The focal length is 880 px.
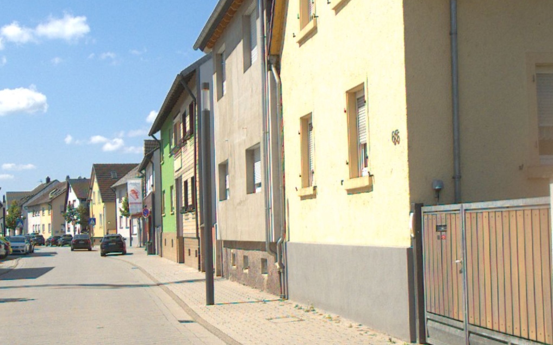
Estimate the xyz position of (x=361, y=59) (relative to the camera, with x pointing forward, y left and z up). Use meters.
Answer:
(13.44, -1.27, 1.62)

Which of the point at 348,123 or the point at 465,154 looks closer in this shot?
the point at 465,154

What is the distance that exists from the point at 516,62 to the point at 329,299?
5.23m

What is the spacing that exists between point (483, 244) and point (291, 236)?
361 inches

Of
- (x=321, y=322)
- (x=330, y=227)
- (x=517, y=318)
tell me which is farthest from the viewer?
(x=330, y=227)

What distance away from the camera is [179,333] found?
13.7m

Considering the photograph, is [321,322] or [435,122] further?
[321,322]

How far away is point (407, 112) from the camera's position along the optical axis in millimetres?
11607

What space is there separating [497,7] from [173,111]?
31701 mm

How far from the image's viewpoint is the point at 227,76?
987 inches

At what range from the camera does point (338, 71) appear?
582 inches

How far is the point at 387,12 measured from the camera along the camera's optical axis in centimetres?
1225

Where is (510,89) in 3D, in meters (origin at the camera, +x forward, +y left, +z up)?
(12.03, -3.09, 1.05)

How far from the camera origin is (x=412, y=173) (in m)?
11.6

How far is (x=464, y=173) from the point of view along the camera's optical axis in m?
11.7

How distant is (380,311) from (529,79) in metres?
3.64

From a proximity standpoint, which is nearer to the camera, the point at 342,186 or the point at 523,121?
the point at 523,121

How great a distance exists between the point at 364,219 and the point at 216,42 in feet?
45.4

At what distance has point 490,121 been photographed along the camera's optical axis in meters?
11.9

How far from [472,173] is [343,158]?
10.0 ft

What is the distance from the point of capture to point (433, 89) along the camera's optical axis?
11.7 m

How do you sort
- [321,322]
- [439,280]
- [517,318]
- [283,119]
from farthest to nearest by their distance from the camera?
1. [283,119]
2. [321,322]
3. [439,280]
4. [517,318]

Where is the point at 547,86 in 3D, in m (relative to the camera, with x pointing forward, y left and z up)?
(12.36, -3.66, 1.12)
